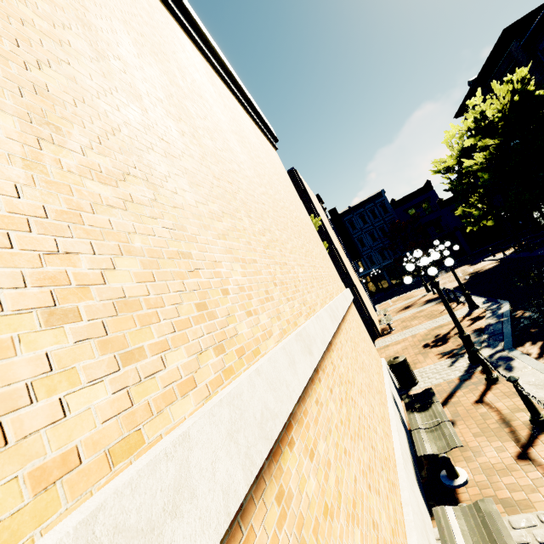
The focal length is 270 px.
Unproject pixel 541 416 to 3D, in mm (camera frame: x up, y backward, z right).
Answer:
(-2591, -4863, 4810)

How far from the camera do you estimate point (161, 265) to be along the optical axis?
60.4 inches

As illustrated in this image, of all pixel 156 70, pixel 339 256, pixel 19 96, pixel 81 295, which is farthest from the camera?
pixel 339 256

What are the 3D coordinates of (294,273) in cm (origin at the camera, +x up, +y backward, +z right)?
(-2, -416, 34)

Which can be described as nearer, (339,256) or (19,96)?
(19,96)

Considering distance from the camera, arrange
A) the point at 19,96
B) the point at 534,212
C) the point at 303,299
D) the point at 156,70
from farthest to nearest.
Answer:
1. the point at 534,212
2. the point at 303,299
3. the point at 156,70
4. the point at 19,96

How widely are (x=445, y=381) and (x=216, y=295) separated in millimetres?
8471

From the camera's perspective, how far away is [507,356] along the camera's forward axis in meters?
7.56

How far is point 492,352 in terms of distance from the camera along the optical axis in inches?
321

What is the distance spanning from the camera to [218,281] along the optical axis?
2.02 m

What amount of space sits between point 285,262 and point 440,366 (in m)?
7.80

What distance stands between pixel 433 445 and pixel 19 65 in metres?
6.66

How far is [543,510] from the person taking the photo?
3.58 metres

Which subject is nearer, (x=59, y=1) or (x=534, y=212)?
(x=59, y=1)

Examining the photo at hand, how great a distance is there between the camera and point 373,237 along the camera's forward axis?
133 feet

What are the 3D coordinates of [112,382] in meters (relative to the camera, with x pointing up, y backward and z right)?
(-0.40, -1.00, -0.59)

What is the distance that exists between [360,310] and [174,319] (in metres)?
16.0

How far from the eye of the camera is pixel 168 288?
1.50 meters

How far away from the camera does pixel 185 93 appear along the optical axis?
3.48 m

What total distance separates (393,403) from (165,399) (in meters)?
6.51

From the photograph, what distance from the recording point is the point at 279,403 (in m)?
1.77

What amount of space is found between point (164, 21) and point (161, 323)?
206 inches

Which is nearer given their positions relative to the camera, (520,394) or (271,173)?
(520,394)
